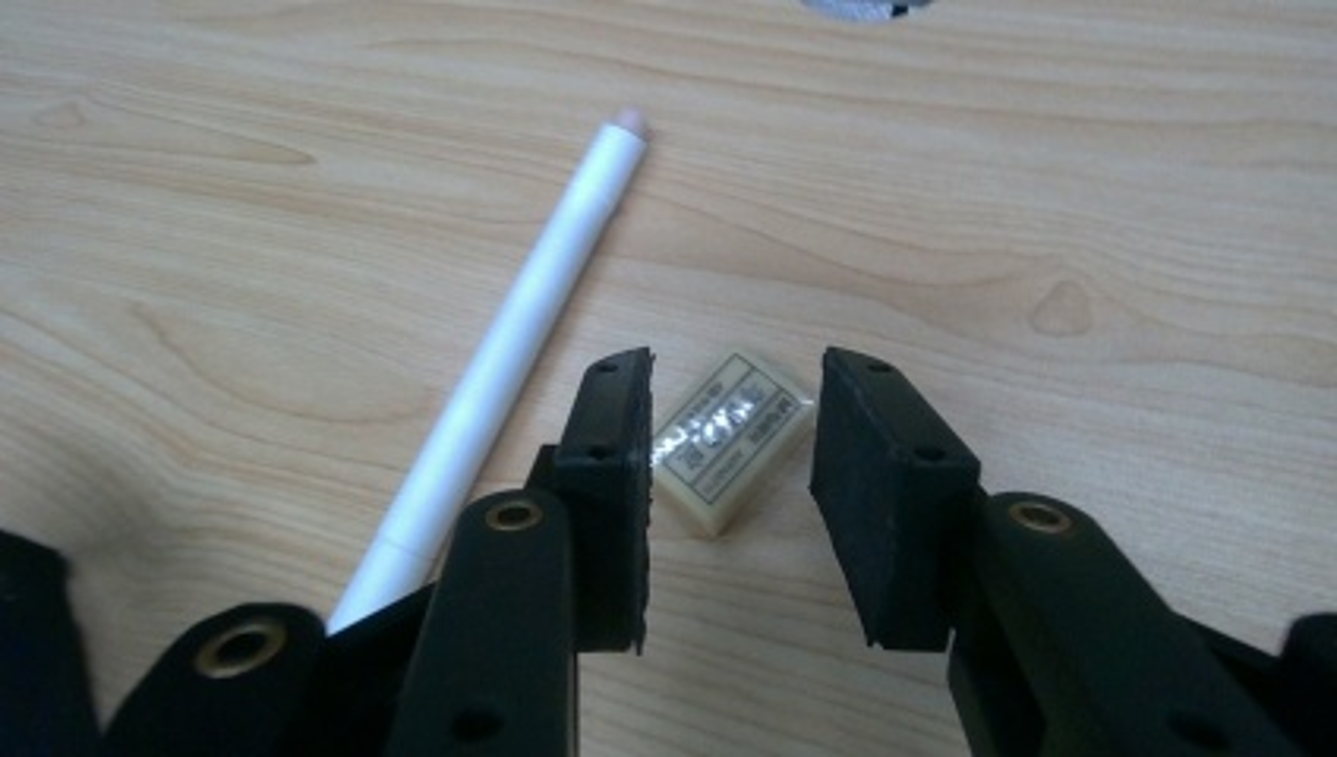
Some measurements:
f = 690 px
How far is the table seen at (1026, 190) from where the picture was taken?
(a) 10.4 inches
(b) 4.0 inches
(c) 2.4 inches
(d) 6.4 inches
(d) 6.4 inches
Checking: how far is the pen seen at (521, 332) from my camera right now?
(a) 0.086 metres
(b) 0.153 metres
(b) 0.153 metres
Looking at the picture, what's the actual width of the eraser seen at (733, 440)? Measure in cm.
2.0 centimetres
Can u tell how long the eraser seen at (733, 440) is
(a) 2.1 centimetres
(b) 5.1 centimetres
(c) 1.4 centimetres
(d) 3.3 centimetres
(d) 3.3 centimetres
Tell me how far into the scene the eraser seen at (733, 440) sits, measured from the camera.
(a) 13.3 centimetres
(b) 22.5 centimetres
(a) 13.3 centimetres
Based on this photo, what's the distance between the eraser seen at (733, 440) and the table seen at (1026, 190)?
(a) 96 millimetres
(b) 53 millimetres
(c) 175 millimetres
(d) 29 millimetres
(a) 96 millimetres
